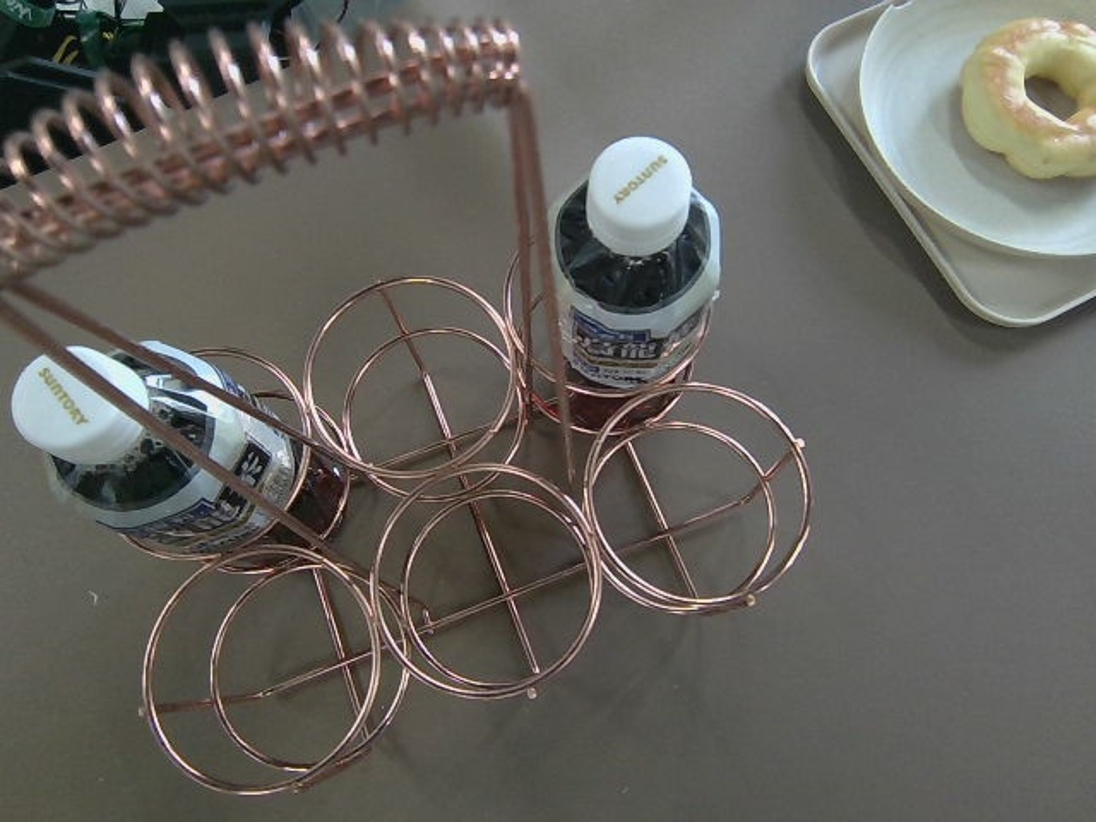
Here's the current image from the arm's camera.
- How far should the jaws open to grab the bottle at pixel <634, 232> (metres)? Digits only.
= 0.054
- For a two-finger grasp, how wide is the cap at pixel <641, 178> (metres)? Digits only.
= 0.029
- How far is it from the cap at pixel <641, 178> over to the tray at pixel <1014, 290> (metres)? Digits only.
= 0.317
